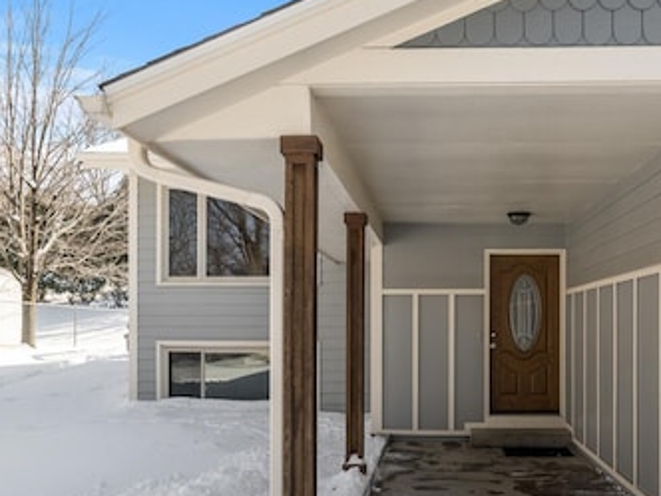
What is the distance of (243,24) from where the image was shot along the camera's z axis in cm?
331

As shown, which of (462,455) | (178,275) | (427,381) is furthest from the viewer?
(178,275)

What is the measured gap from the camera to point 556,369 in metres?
7.71

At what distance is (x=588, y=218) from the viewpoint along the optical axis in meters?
6.58

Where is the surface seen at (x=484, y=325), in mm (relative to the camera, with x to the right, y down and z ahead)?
(1790, 897, 7802)

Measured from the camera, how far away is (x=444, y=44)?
3396mm

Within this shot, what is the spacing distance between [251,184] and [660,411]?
10.3ft

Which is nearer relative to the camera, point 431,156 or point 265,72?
point 265,72

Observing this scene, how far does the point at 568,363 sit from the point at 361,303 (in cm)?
303

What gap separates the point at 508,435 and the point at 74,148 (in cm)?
1457

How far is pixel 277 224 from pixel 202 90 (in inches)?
27.5

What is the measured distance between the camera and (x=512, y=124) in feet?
12.9

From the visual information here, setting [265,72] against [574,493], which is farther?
[574,493]

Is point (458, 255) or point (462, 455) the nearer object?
point (462, 455)

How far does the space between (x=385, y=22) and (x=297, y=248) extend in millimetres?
1149

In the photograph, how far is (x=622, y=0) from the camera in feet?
10.8

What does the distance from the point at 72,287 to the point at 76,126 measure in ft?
34.6

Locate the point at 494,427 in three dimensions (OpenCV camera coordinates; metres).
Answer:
(1.84, 2.01, 7.45)

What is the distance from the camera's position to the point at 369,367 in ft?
28.7

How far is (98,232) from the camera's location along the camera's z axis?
18.7 metres

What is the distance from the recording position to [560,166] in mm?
4896

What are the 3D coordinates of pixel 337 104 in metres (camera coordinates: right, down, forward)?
(0.05, -0.74, 3.72)

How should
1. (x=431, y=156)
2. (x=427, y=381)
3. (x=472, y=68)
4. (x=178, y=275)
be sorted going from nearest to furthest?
(x=472, y=68) → (x=431, y=156) → (x=427, y=381) → (x=178, y=275)
